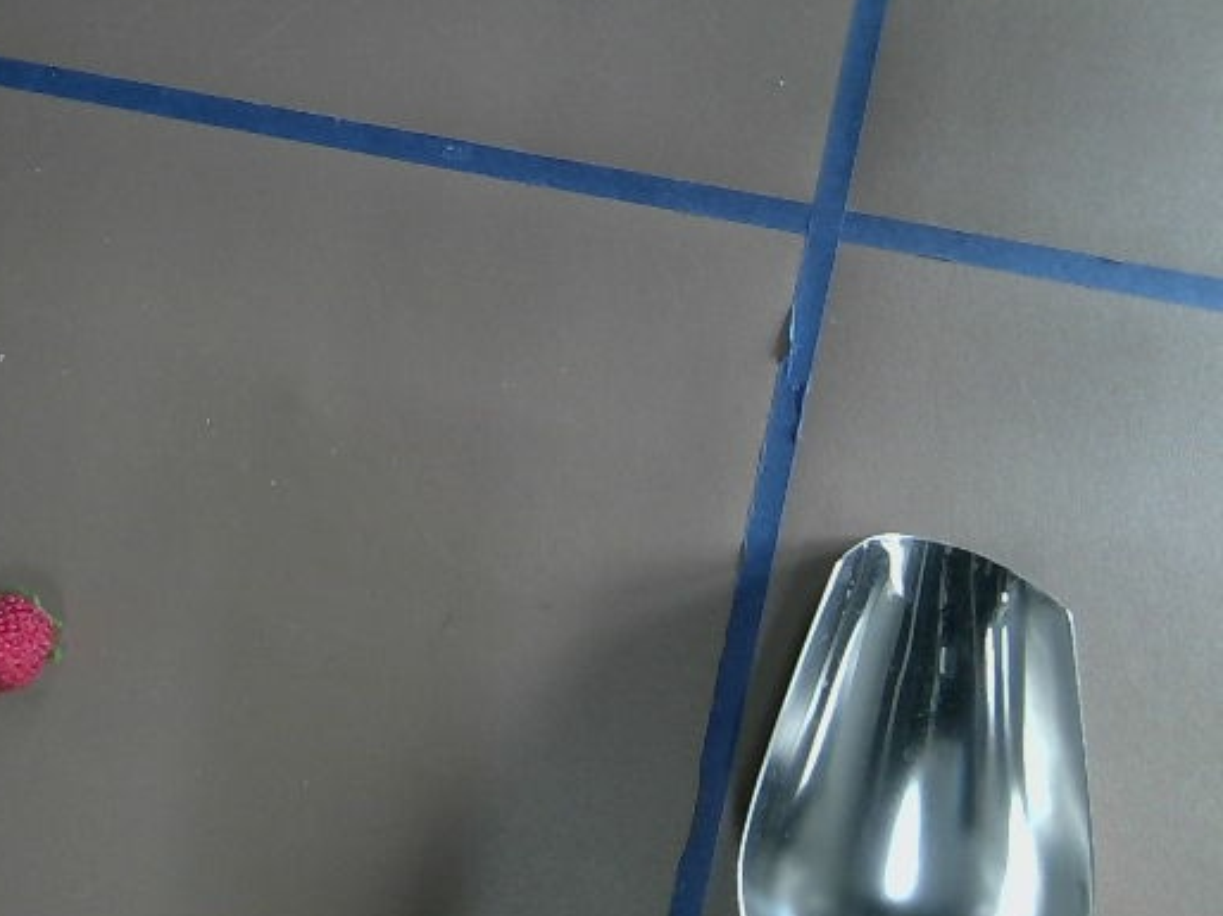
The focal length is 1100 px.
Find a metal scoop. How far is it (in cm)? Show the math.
Location: (922, 783)
Edge pixels: (760, 770), (1086, 770)
Span in the image = 1086 − 760 = 326 px
Actual span ≈ 9.6 cm
Depth = focal length × actual span ÷ span in the image = 1100 × 9.6 ÷ 326 = 32.4 cm
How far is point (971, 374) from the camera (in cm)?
34.9
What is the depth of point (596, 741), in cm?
35.4
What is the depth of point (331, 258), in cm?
36.4
